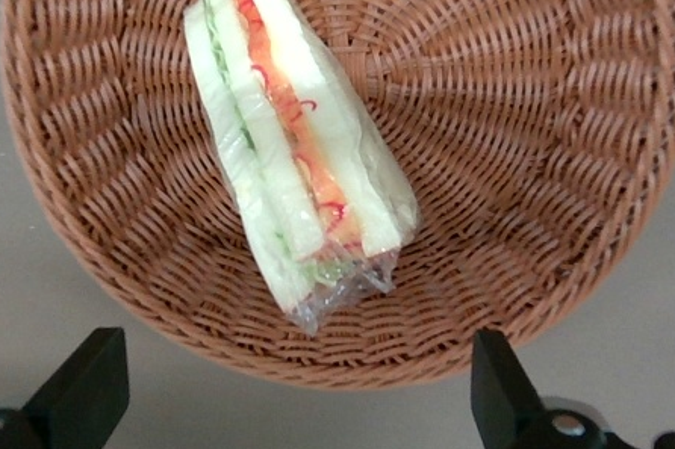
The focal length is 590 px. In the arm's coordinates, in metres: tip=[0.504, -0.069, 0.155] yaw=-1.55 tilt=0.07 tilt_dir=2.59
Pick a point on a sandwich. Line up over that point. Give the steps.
Sandwich: at (297, 171)
Going straight down, the gripper lands at: (313, 289)
Error right in the picture ≈ -0.006 m
Error up in the picture ≈ 0.035 m
Picture right, in the arm's axes = (cos(yaw), sin(yaw)) = (cos(-1.55), sin(-1.55)) = (0.021, -1.000)
Picture up, in the arm's axes = (-sin(yaw), cos(yaw)) = (1.000, 0.021)
Move = error right × picture right + error up × picture up = -0.006 × (0.021, -1.000) + 0.035 × (1.000, 0.021) = (0.035, 0.007) m
Target = tip + move = (0.504, -0.069) + (0.035, 0.007) = (0.539, -0.062) m
Distance to move = √(0.035² + 0.007²) = 0.036 m
Lined up to begin with (within 0.02 m)? 0.036 ≥ 0.02, so no
